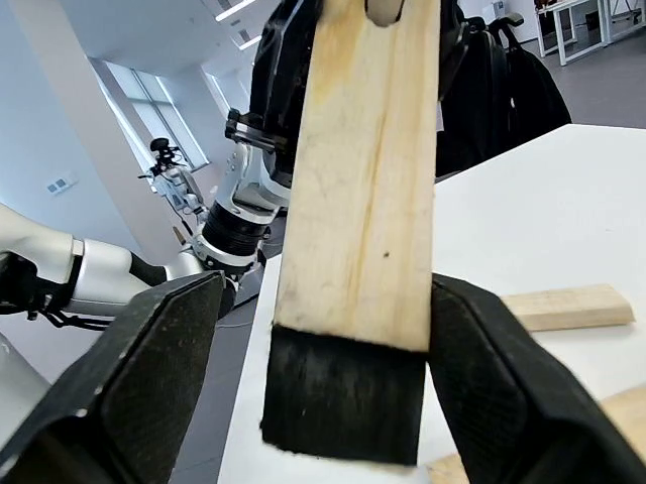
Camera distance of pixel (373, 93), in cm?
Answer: 9.5 centimetres
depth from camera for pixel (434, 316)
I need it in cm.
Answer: 7.9 centimetres
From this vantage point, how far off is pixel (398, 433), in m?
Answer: 0.078 metres
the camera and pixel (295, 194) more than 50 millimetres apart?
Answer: Yes
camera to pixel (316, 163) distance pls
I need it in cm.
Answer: 9.4 centimetres
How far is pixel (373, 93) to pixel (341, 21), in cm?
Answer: 3.1 centimetres
